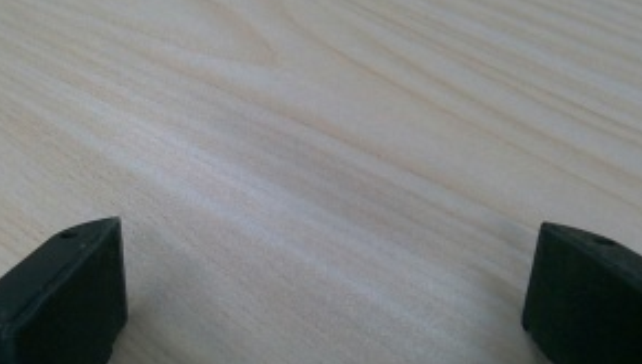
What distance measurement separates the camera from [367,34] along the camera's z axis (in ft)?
0.478

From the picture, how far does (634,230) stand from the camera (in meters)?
0.118

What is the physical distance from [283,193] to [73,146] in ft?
0.181

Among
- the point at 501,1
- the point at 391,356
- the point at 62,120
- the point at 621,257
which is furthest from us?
the point at 501,1

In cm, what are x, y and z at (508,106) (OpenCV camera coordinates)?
(5.0, -2.0, 13.5)

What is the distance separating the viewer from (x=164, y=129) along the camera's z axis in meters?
0.122

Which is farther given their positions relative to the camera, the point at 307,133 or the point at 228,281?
the point at 307,133

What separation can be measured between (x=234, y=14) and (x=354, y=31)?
36mm

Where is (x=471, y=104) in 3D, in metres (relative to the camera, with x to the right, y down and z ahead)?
(0.040, -0.021, 0.134)

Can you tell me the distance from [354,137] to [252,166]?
0.090ft

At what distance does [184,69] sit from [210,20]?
2.1 centimetres

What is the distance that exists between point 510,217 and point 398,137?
0.033 m

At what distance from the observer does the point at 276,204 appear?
0.372 ft

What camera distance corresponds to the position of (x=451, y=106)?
0.437 ft

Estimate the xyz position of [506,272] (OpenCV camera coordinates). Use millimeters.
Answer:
(41, 20, 109)

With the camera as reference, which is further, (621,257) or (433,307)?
(433,307)

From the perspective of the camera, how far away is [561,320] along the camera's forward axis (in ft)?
0.263

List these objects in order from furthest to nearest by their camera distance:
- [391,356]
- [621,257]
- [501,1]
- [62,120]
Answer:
[501,1] > [62,120] > [391,356] > [621,257]

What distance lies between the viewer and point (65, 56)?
0.133m

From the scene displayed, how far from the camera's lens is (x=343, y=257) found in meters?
0.108

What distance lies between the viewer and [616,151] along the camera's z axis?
0.130m

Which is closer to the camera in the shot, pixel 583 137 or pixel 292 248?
pixel 292 248

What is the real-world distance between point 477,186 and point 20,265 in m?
0.099
